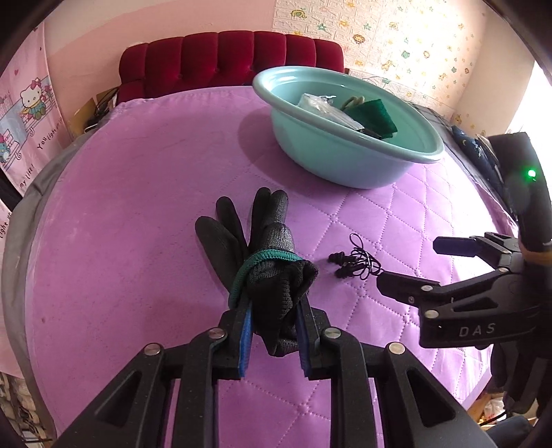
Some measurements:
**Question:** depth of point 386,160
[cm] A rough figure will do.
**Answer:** Roughly 18 cm.

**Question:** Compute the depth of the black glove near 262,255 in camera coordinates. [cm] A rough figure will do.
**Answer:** 12 cm or so.

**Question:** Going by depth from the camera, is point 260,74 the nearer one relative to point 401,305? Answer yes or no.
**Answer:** no

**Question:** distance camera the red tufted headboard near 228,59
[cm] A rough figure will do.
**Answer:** That's 75 cm.

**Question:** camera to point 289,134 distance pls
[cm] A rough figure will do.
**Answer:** Approximately 21 cm.

